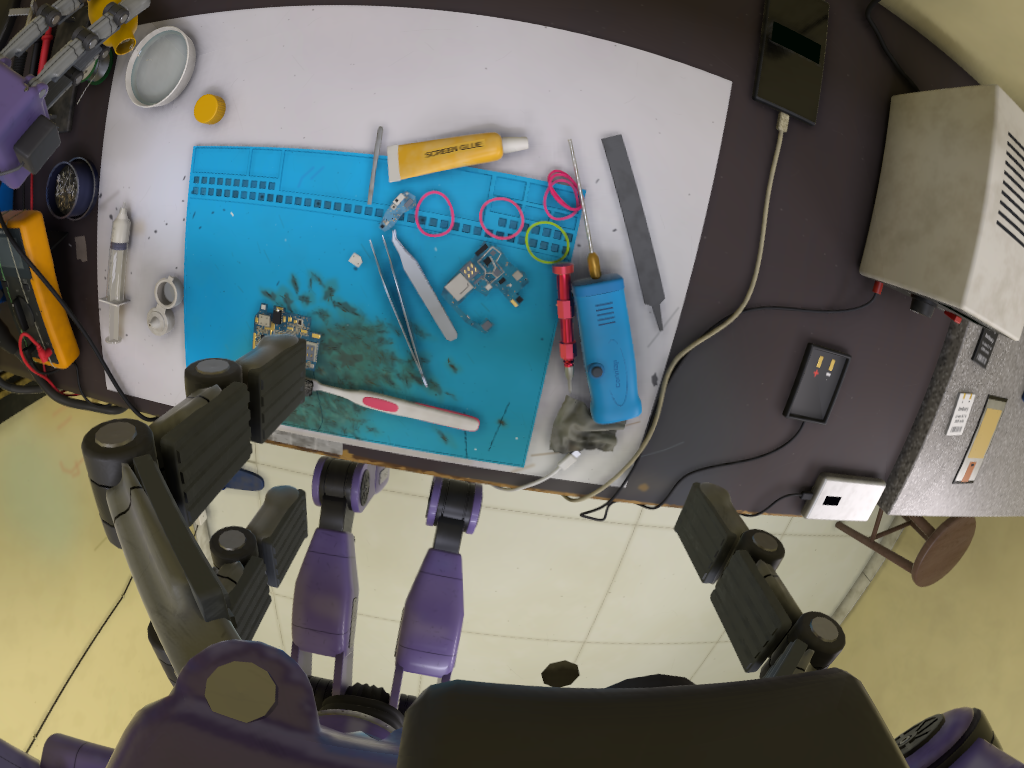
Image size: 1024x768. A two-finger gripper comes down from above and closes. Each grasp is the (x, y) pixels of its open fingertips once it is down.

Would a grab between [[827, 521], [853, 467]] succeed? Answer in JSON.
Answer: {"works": true}

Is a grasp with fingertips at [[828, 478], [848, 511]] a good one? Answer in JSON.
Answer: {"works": false, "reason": "too_narrow"}

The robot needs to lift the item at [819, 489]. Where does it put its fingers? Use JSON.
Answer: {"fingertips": [[824, 522], [852, 466]]}

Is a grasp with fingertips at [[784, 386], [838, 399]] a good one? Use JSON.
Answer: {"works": true}

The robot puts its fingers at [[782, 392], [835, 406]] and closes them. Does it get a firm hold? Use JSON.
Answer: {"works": true}

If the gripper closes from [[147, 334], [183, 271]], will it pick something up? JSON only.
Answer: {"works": true}

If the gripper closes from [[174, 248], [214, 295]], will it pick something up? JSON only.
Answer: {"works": false, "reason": "misses"}

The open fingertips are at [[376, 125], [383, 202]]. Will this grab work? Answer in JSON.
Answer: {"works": false, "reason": "slips"}

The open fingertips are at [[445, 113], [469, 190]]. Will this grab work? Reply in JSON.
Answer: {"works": true}

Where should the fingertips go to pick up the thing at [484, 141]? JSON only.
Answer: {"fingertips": [[448, 123], [459, 181]]}

